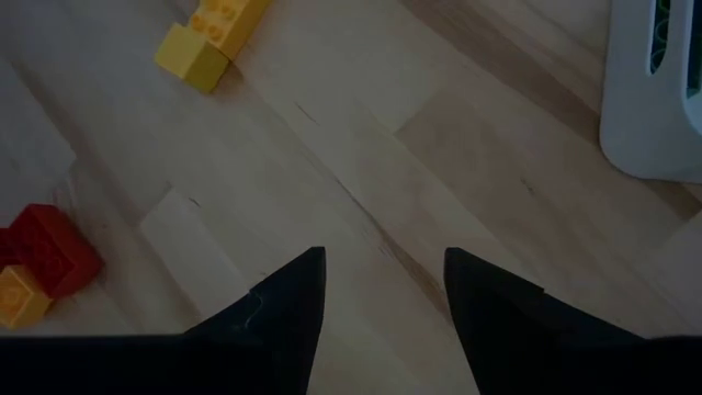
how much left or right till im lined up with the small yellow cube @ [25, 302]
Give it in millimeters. left by 240 millimeters
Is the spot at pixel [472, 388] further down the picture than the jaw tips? yes
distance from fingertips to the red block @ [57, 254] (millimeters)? about 256 millimeters
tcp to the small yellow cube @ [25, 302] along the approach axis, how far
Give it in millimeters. about 109 millimeters
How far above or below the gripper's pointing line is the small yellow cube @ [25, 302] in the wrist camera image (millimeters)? down by 98 millimeters
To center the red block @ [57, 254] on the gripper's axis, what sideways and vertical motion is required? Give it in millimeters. left by 217 millimeters, down by 65 millimeters
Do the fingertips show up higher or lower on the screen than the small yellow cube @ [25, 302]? higher
